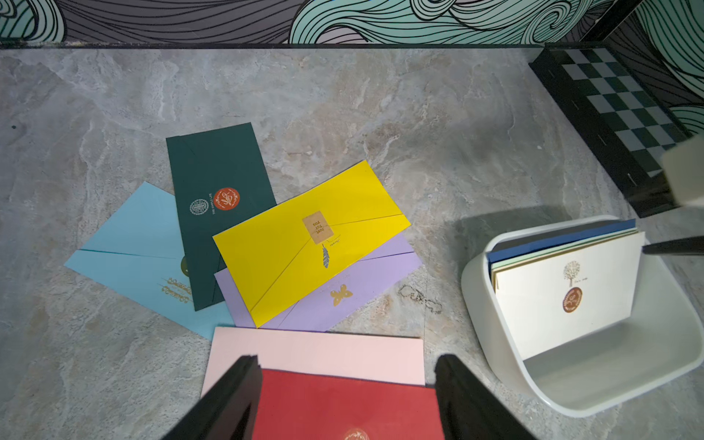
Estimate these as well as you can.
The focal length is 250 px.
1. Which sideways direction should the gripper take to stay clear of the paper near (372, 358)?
Left.
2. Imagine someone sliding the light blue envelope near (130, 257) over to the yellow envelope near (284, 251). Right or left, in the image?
Right.
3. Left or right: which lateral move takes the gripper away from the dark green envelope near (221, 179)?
Right.
